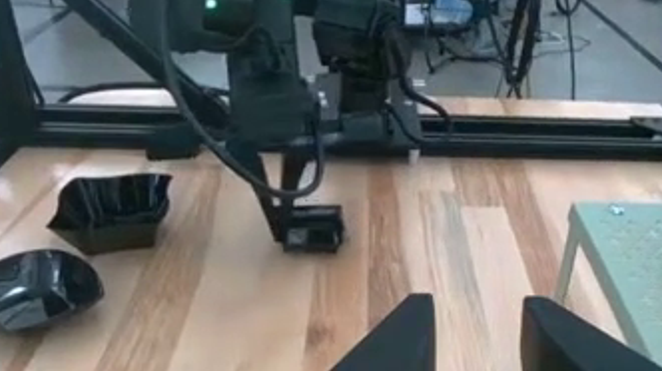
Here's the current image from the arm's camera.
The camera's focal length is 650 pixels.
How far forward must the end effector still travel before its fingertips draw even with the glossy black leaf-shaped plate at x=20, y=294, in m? 0.302 m or so.
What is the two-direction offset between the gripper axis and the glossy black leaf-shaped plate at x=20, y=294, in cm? It's 28.6 cm to the left and 15.3 cm down.
